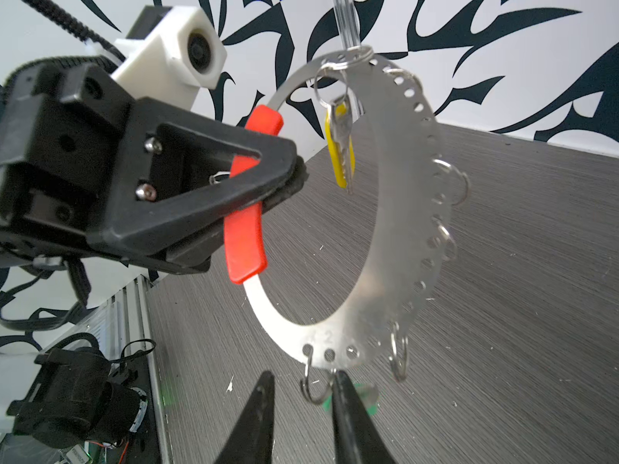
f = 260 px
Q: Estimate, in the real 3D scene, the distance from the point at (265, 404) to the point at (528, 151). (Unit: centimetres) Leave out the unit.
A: 55.1
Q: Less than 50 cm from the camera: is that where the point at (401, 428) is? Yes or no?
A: Yes.
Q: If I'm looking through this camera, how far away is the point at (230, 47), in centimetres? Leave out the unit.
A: 53.5
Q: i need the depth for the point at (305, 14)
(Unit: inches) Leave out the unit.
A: 23.3
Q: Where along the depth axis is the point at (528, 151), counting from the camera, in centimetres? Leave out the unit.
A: 44.1
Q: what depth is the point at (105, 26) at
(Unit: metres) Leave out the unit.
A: 0.422
